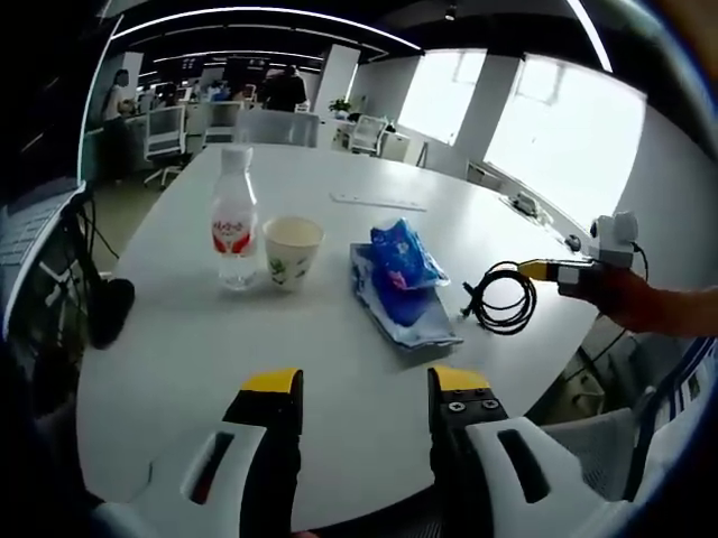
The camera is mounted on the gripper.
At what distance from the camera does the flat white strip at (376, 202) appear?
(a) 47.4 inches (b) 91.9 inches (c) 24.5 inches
c

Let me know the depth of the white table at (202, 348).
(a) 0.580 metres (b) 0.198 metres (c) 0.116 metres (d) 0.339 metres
b

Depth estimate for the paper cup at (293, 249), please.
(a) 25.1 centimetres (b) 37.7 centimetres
a

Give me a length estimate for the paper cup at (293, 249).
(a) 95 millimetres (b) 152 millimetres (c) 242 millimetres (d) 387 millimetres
a

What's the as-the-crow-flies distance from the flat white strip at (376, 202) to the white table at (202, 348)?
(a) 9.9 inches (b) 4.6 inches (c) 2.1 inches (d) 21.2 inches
d

